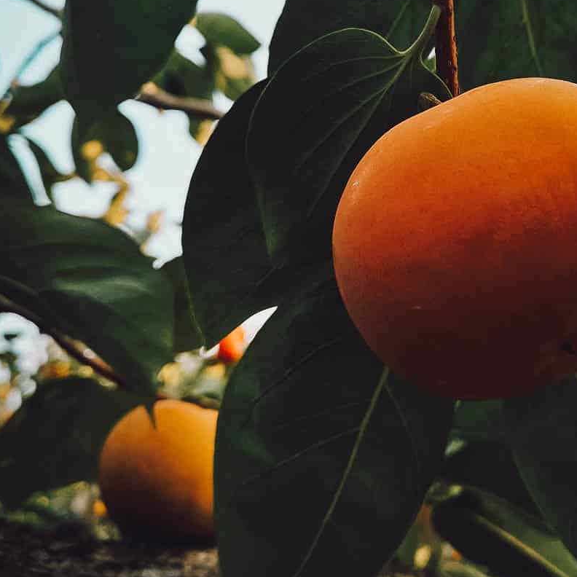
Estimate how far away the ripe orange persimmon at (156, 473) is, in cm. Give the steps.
Edges: (162, 399), (162, 545)
Real span ≈ 6.8 cm
Apparent span = 545 - 399 = 146 px
Focal length ≈ 910 px
Depth = focal length * real span / apparent span = 910 * 6.8 / 146 = 42.4 cm
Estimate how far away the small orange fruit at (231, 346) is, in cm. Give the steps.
Edges: (245, 331), (218, 360)
Real span ≈ 2.6 cm
Apparent span = sqrt((245 - 218)^2 + (360 - 331)^2) = 40 px
Depth = focal length * real span / apparent span = 910 * 2.6 / 40 = 59.1 cm
